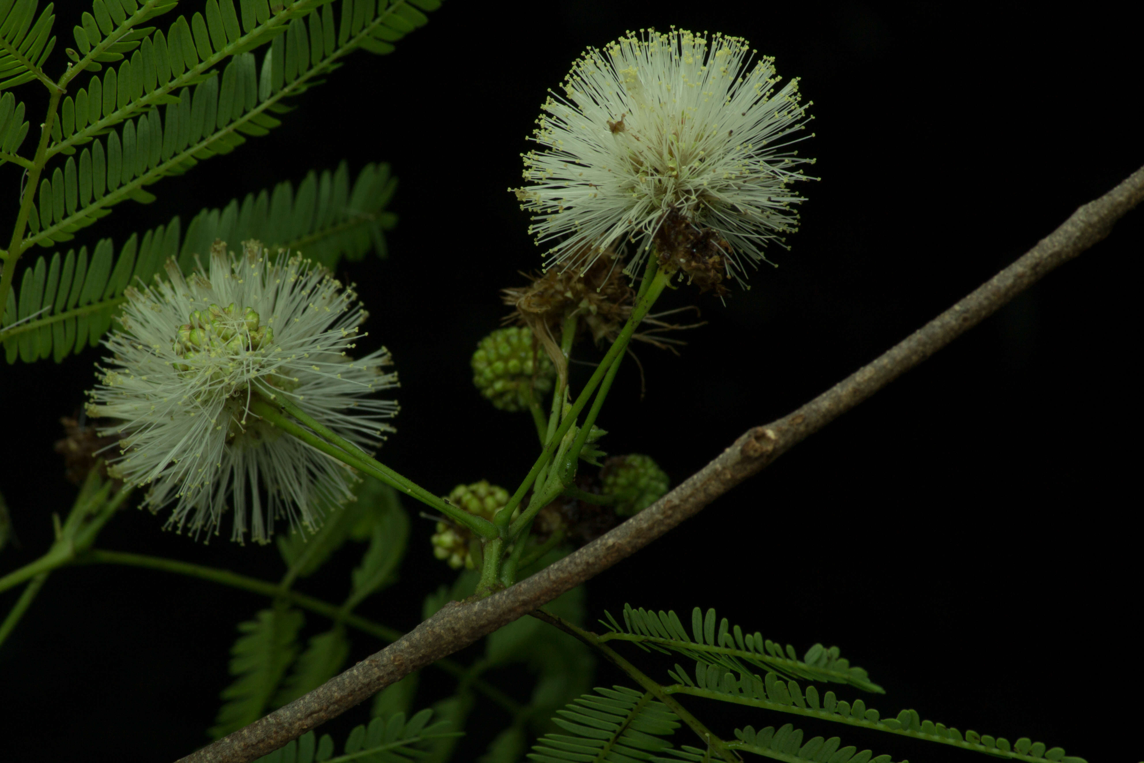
true width of the spherical flower head at (x=219, y=383) (metres): 0.023
Euclidean distance the branching green stem at (x=585, y=395) to the round green bud cluster at (x=220, y=333) (metres): 0.028
sensor-to-dried brown flower head at (x=573, y=297) distance (metres): 0.090
